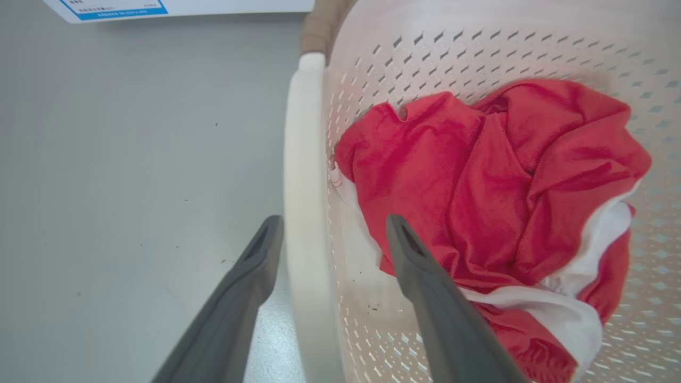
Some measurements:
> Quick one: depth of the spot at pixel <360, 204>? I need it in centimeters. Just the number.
22.0
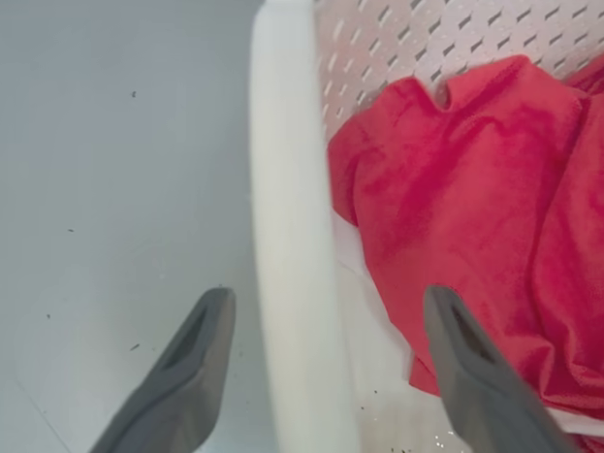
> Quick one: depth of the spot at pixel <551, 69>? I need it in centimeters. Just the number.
21.0
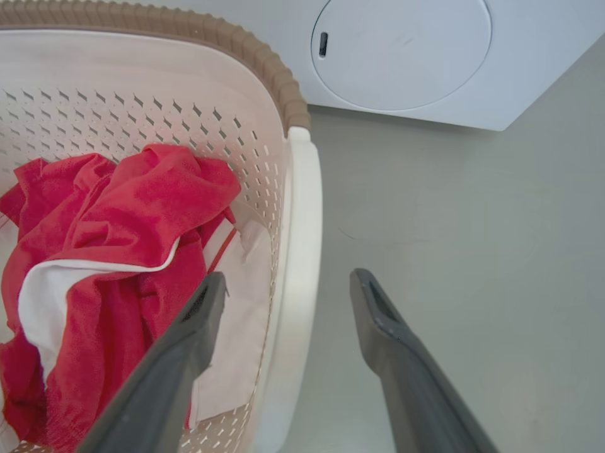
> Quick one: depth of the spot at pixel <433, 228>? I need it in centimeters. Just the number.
26.8
